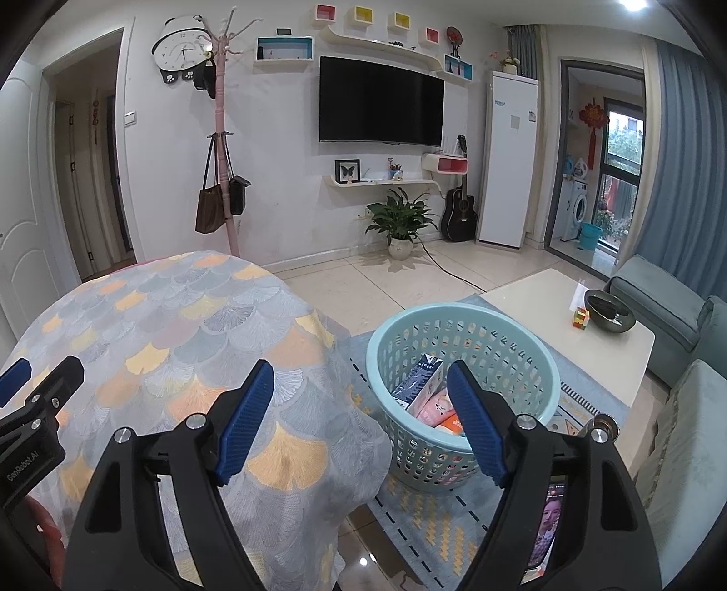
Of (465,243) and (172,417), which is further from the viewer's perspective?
(465,243)

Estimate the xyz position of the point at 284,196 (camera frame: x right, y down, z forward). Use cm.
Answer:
(-52.2, -65.9, 172.7)

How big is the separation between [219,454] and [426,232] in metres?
2.527

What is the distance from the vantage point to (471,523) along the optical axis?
0.330 metres

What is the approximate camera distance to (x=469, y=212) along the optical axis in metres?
2.459

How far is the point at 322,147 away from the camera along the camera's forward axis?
1.684m

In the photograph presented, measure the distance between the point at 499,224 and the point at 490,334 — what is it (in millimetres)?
2343

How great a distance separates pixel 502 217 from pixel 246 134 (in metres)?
2.240

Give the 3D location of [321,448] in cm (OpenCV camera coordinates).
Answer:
(-2.8, 10.3, 16.8)

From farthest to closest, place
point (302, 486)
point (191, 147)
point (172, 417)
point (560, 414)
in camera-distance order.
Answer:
1. point (191, 147)
2. point (560, 414)
3. point (172, 417)
4. point (302, 486)

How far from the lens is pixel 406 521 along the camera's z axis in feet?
1.158

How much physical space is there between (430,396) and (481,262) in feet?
6.527

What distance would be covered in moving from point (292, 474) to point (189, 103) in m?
1.875

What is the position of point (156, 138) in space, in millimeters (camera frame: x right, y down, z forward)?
(-1234, -937, 1132)

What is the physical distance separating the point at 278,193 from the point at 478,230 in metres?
1.850

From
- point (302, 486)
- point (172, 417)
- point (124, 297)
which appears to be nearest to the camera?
point (302, 486)

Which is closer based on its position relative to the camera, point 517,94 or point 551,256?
point 517,94

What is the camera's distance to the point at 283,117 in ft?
4.815

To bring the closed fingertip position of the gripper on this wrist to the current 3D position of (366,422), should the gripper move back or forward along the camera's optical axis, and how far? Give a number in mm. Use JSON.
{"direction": "forward", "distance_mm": 100}

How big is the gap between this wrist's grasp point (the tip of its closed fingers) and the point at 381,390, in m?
0.179

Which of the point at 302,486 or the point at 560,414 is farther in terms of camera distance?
the point at 560,414

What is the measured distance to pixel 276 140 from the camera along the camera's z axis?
1.525 meters

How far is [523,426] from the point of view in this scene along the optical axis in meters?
0.066

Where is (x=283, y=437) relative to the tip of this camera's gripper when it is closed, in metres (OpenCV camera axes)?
(-0.055, 0.059, 0.036)

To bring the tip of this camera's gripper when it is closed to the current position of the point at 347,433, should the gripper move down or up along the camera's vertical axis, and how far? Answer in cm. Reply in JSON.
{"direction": "down", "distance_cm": 7.0}

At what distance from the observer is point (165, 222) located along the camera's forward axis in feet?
4.599

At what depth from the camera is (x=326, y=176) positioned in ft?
5.908
